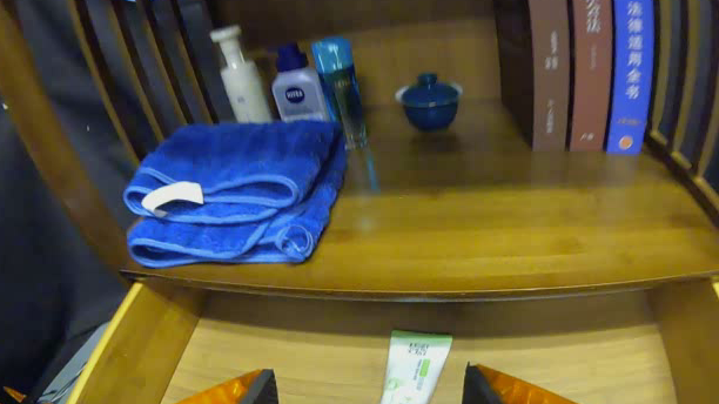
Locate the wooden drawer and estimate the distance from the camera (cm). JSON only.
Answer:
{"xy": [139, 351], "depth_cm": 29.3}

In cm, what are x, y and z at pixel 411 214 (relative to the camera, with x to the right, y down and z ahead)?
(4.2, 1.1, 30.8)

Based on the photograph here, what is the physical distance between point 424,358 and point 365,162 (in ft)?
0.744

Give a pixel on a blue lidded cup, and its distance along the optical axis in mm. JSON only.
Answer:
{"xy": [429, 101], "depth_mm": 386}

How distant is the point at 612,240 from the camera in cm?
23.5

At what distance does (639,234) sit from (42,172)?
0.469 m

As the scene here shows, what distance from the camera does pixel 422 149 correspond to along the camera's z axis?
0.396 meters

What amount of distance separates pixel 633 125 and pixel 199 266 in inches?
16.73

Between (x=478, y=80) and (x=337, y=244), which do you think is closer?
(x=337, y=244)

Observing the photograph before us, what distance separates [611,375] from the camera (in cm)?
24.4

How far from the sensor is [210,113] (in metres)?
0.462

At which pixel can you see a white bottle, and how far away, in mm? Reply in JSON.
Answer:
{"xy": [241, 79], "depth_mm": 398}

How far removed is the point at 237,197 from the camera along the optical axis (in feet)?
0.951

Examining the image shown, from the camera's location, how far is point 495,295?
226 mm

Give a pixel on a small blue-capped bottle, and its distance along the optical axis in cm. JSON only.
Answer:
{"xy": [297, 87], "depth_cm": 41.4}

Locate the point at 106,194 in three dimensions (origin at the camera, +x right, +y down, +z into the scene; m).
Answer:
(-0.906, -0.039, 1.165)

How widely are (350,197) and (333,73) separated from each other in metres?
0.144

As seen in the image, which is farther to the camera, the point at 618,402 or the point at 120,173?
the point at 120,173

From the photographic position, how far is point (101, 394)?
23.4 cm

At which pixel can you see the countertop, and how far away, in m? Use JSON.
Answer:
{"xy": [503, 229], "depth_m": 0.271}

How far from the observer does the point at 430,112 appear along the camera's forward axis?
0.396 m

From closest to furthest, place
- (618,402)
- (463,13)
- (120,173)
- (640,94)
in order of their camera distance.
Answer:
(618,402) → (640,94) → (463,13) → (120,173)

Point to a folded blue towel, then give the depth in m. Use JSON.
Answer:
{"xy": [239, 193], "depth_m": 0.293}
